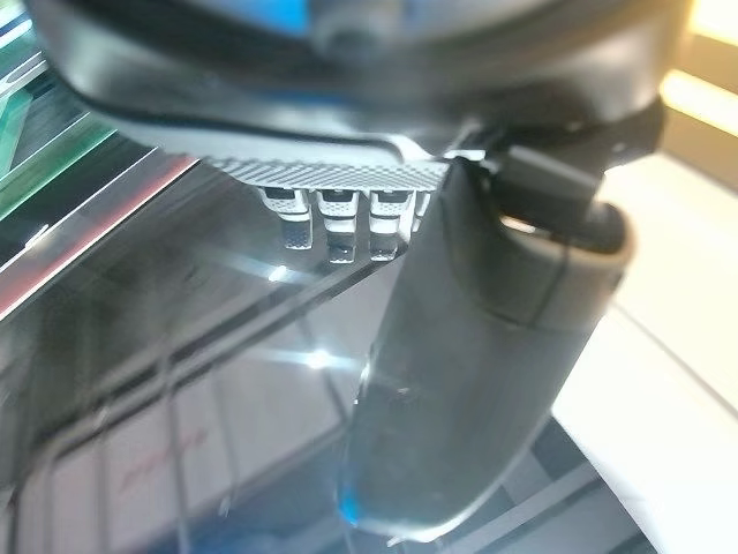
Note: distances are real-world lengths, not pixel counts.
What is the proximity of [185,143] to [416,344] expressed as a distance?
0.06 meters

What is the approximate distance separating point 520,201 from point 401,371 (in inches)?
1.42

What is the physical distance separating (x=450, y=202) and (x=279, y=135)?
31 mm

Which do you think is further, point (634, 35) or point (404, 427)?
point (404, 427)

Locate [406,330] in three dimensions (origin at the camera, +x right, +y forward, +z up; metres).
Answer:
(0.004, 0.064, -0.007)

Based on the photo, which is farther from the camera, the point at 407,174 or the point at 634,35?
the point at 407,174

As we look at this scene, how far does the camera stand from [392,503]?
8.2cm

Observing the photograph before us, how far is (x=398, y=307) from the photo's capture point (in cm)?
6.6

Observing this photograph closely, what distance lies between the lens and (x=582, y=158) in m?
0.06

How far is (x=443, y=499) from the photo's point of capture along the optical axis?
0.08 meters

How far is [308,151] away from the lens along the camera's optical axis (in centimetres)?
6.4

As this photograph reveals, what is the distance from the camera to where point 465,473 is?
7.2 centimetres

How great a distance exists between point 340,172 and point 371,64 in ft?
0.08

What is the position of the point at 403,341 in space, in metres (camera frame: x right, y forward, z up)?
(0.003, 0.065, -0.009)

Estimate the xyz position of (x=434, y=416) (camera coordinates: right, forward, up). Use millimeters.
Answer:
(9, 66, -23)

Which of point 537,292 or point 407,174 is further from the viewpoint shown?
point 407,174

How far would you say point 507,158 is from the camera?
0.184 ft

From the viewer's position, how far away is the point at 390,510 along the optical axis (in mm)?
83

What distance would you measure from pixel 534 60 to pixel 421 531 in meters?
0.10

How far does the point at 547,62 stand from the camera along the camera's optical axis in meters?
0.05
